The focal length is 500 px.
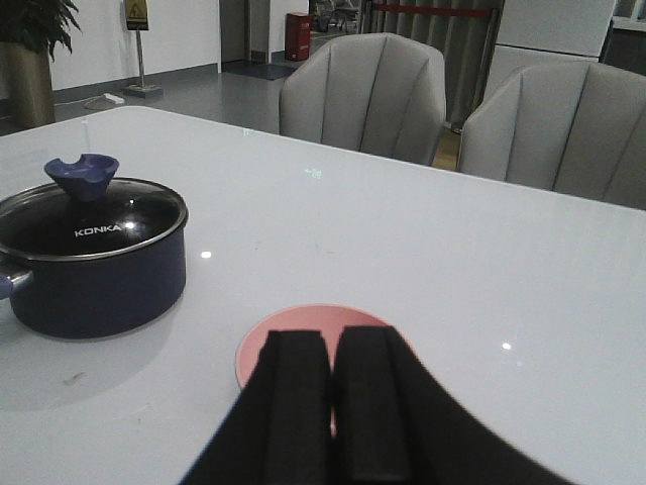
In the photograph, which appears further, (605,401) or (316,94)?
(316,94)

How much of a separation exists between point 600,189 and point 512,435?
0.99 m

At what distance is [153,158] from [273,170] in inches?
8.28

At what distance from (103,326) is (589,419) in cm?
42.0

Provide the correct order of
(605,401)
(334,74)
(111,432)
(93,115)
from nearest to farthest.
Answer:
1. (111,432)
2. (605,401)
3. (93,115)
4. (334,74)

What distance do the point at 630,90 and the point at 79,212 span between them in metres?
1.21

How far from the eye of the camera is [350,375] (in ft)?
0.32

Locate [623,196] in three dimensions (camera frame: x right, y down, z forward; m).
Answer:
(0.694, -0.079, 1.149)

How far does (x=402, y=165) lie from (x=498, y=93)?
0.47 m

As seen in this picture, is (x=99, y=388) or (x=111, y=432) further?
(x=99, y=388)

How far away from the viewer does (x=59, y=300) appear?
41.9 cm

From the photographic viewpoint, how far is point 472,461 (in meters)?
0.07

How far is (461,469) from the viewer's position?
0.07m

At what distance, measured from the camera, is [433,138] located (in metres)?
1.28

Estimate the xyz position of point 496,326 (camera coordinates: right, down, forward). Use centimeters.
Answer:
(18.1, 9.8, 51.3)

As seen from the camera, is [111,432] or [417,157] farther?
[417,157]

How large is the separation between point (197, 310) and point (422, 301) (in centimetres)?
23.8

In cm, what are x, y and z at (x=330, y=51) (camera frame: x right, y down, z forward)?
(3.0, -51.7, 143.6)

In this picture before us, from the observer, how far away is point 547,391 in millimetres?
437

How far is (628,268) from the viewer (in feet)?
2.10

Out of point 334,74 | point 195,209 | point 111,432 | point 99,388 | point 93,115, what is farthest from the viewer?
point 334,74

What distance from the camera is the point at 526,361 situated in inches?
18.50

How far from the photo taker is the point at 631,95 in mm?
1152
